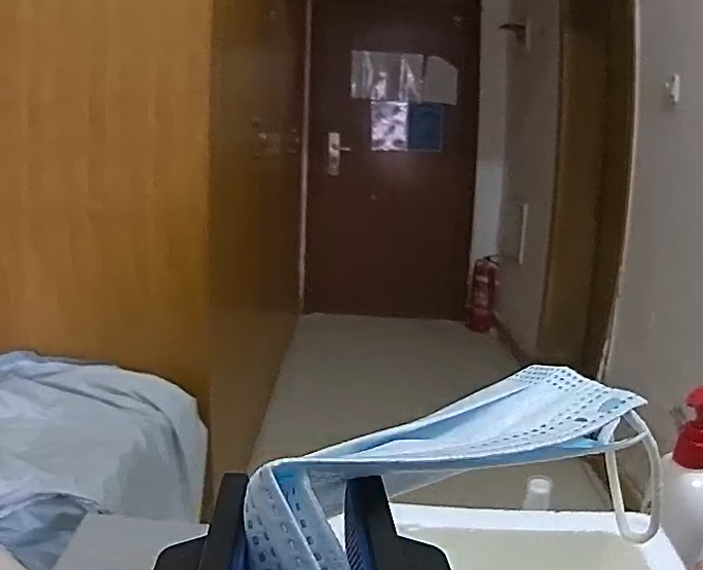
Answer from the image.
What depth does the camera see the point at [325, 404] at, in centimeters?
264.2 centimeters
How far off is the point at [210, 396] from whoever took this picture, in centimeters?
143.3 centimeters
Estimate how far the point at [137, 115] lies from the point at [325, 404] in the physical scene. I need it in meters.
1.654 meters
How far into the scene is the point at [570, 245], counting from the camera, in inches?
109.0 inches
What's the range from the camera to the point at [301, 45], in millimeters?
3371 millimeters
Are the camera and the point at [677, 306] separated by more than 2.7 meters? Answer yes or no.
No
